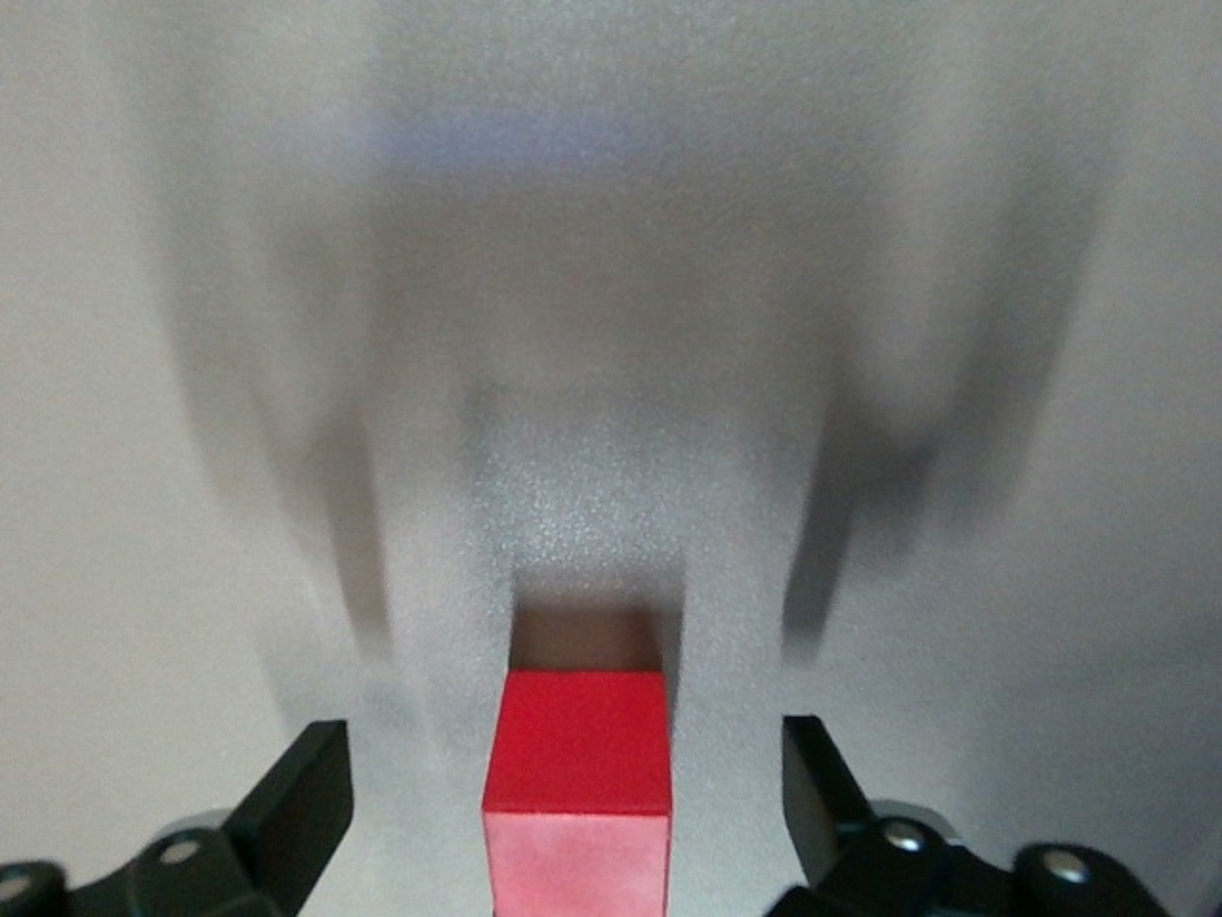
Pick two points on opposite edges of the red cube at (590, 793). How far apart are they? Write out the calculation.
Actual span ≈ 3.4 cm
Opposite edges: (485, 793), (671, 793)
Span in pixels = 671 - 485 = 186 px
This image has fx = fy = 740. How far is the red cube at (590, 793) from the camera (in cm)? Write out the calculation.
Distance = focal length * actual span / span in pixels = 740 * 3.4 / 186 = 13.5 cm
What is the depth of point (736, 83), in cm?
11.1
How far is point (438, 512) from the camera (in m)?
0.148
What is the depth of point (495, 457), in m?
0.142
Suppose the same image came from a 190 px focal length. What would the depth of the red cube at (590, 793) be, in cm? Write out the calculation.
Distance = focal length * actual span / span in pixels = 190 * 3.4 / 186 = 3.5 cm
